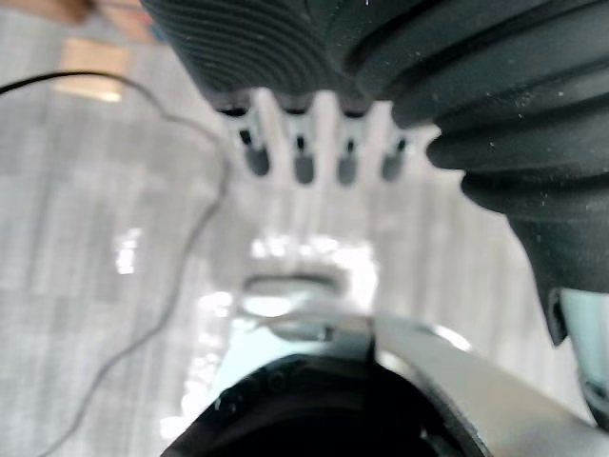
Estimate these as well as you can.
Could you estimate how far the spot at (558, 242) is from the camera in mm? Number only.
60
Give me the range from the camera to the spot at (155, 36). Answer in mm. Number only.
575
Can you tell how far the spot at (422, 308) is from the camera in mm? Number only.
639
